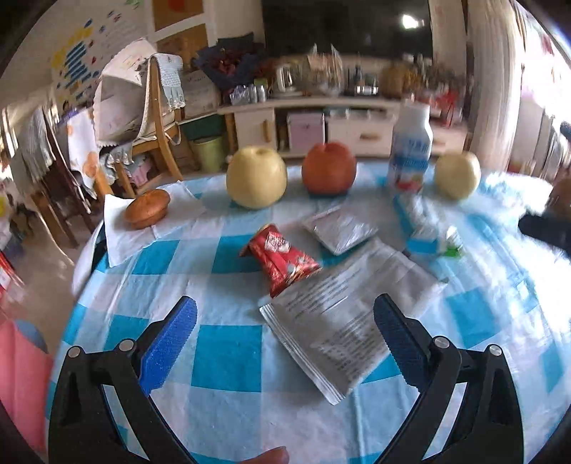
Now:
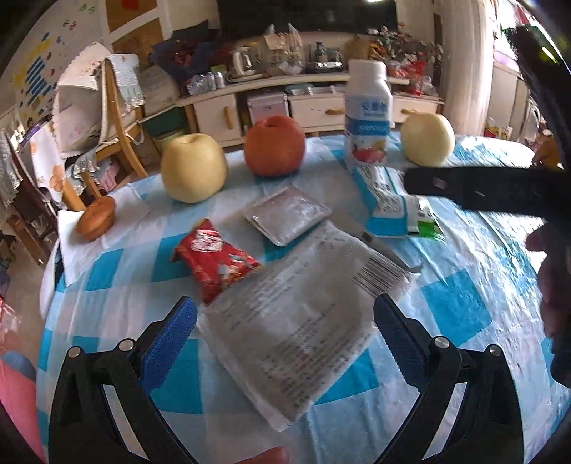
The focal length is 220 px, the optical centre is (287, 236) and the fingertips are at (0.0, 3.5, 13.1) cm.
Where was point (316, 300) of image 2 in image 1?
[367, 298]
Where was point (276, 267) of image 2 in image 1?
[334, 270]
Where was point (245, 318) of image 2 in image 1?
[309, 309]
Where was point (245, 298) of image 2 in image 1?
[309, 293]
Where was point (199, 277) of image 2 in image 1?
[269, 272]
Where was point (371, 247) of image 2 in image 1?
[411, 260]
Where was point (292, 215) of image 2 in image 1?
[346, 229]
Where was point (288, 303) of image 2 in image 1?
[345, 299]
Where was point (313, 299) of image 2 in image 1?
[365, 298]
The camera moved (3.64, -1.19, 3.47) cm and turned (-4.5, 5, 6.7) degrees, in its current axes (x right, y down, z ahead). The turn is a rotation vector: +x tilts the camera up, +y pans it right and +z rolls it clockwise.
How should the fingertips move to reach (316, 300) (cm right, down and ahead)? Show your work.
In image 1: (367, 298)
Lens distortion: too large to triangulate
Depth ≈ 13.8 cm
Right of the camera ≈ 1.9 cm
Down from the camera ≈ 4.2 cm
From the fingertips = (right, down, depth) − fingertips = (1.9, 4.2, 13.8) − (0.0, 3.5, 13.1) = (1.9, 0.7, 0.7) cm
Between the fingers? maybe
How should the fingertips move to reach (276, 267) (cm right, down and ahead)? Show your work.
In image 1: (334, 270)
Lens distortion: small
Without the rotation = (334, 270) rotated by (4.5, -5, -6.7) degrees = (317, 248)
Disparity in x = 317 − 276 = 41 px
Pixels from centre = 317 − 287 = 30 px
Depth = (focal length × move right − pixels from centre × move ahead) ÷ disparity = (220 × 3.64 − 30 × 3.47) ÷ 41 = (800.8 − 104.1) ÷ 41 = 696.7 ÷ 41 = 17.0 cm
Right of the camera = (x − centre x) × depth ÷ focal length = (276 − 287) × 17.0 ÷ 220 = -0.8 cm
Down from the camera = (y − centre y) × depth ÷ focal length = (267 − 236) × 17.0 ÷ 220 = 2.4 cm
From the fingertips = (right, down, depth) − fingertips = (-0.8, 2.4, 17.0) − (0.0, 3.5, 13.1) = (-0.8, -1.1, 3.9) cm
Between the fingers? no
